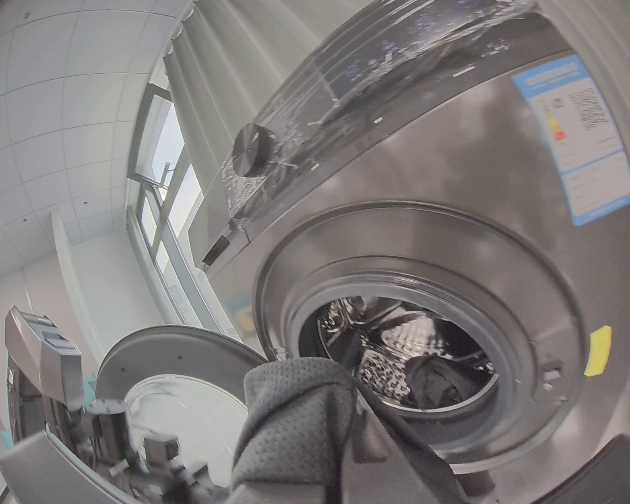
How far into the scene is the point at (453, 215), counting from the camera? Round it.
About 14 centimetres

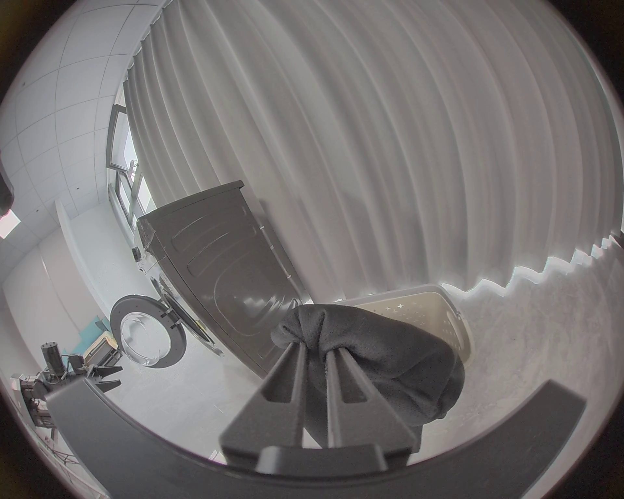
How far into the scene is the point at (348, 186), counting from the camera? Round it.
About 65 centimetres

